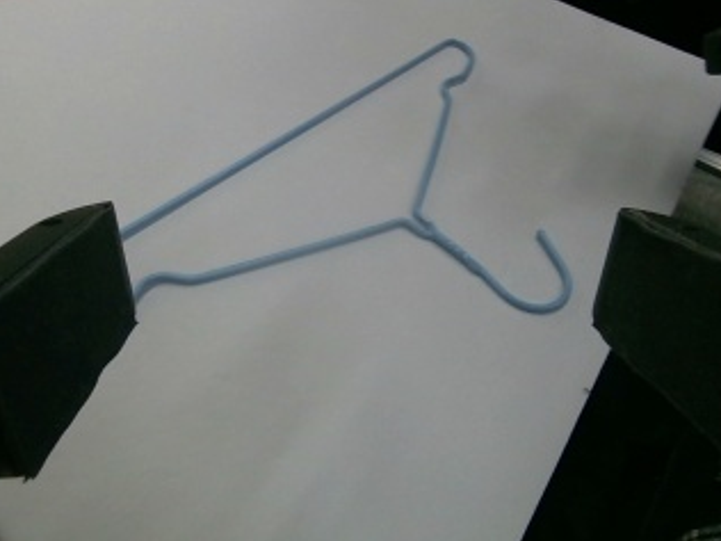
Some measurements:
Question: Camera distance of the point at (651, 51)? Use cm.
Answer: Roughly 48.0cm.

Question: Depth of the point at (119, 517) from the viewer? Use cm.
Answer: Roughly 18.5cm.

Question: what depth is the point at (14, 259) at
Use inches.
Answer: Roughly 2.6in.

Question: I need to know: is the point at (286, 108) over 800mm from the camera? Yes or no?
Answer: No.

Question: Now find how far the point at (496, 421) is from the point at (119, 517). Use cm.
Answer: Roughly 16.7cm.

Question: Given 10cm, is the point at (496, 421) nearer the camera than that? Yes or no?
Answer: No.

